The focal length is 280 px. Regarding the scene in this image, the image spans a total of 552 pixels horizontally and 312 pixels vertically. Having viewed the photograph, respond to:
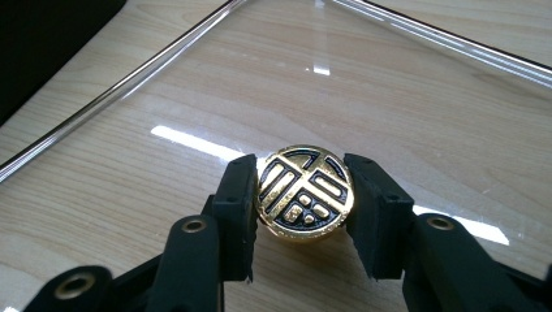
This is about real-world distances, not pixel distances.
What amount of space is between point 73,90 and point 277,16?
13.2cm

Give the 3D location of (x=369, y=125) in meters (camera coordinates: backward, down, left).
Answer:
(-0.138, -0.015, -0.046)

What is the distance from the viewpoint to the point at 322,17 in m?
0.179

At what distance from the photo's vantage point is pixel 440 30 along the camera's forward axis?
0.166 meters

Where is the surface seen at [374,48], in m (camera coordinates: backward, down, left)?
(-0.163, -0.062, -0.057)

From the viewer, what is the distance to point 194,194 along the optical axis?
0.127 m

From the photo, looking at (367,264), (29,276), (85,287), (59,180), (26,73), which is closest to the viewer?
(85,287)

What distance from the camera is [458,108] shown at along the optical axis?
0.140m

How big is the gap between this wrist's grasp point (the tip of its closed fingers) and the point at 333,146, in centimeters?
3.1

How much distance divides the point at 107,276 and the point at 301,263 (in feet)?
0.238

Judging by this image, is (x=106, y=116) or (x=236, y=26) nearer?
(x=106, y=116)

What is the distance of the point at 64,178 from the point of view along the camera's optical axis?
136mm

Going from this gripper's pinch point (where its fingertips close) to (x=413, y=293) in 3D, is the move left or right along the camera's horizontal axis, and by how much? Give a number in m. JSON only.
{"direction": "right", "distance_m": 0.024}

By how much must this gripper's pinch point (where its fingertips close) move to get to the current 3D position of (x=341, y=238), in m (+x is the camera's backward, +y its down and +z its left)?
(-0.001, 0.027, -0.018)

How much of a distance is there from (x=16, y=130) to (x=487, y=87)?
25.1 centimetres

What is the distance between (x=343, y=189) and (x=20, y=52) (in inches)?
7.30

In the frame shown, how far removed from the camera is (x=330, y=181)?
0.277 ft

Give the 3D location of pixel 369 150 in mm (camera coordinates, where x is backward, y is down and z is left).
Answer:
(-132, -3, -44)

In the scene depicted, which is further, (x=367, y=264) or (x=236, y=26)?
(x=236, y=26)

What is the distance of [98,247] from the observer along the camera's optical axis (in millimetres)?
119

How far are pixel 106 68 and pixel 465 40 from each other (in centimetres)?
21.3

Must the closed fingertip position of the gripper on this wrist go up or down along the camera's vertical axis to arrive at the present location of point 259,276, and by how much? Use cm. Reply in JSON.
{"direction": "down", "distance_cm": 4.0}

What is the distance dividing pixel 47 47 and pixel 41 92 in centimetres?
2.7

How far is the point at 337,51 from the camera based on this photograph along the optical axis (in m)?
0.164

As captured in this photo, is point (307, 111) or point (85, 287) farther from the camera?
point (307, 111)

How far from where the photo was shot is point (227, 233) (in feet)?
0.230

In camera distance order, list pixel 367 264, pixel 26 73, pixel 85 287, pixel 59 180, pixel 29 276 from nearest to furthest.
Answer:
pixel 85 287
pixel 367 264
pixel 29 276
pixel 59 180
pixel 26 73
